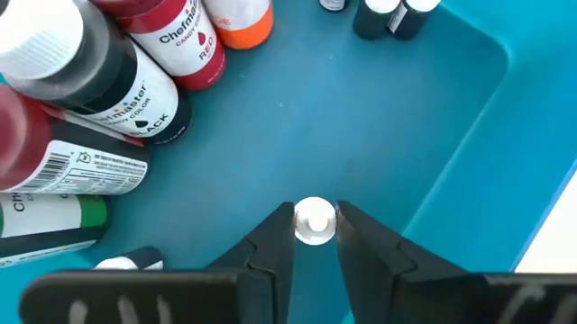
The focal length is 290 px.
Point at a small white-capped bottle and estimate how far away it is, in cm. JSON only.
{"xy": [314, 220], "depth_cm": 10.2}
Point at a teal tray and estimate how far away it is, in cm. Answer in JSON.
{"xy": [434, 117], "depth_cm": 16.1}
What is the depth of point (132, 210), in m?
0.16
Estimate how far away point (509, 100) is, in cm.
14.8
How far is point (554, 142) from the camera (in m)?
0.10
